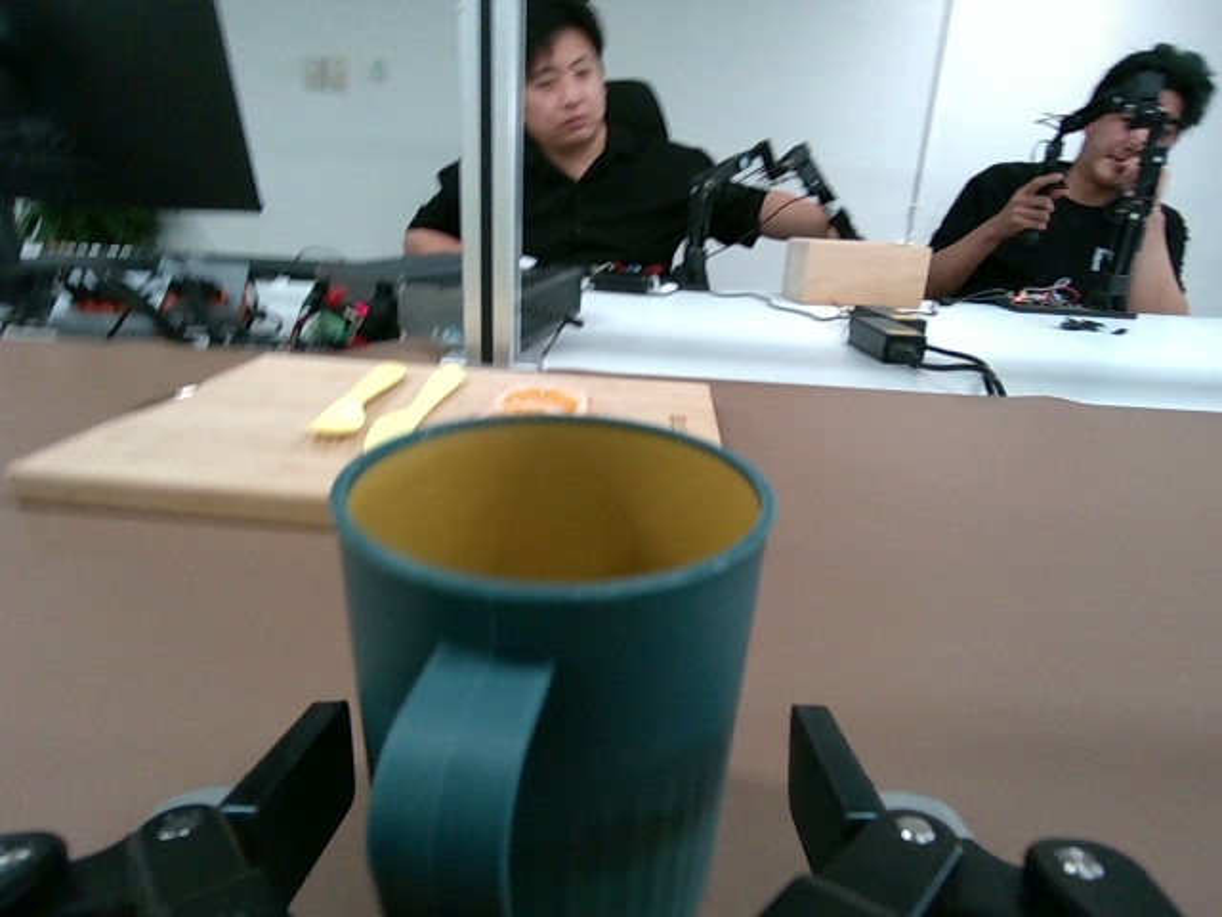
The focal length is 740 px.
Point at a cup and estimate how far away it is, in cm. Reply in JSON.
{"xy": [566, 568], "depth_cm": 17.9}
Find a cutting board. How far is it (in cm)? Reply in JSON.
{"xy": [231, 449], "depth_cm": 36.7}
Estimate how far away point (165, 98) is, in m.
0.824
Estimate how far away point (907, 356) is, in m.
0.747
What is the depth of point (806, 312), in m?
1.054
